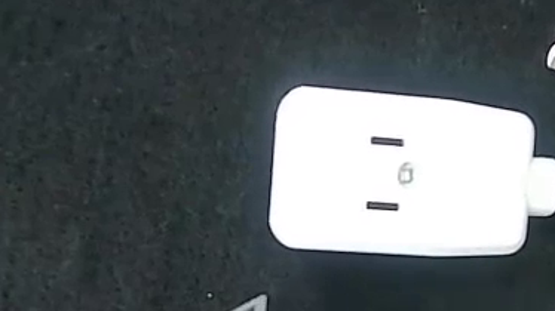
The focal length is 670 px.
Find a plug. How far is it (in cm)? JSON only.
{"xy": [386, 174], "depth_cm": 12.3}
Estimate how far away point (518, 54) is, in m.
0.142
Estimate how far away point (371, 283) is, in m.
0.145
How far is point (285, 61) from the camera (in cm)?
14.2
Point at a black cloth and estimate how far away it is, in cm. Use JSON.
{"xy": [82, 37], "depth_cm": 14.1}
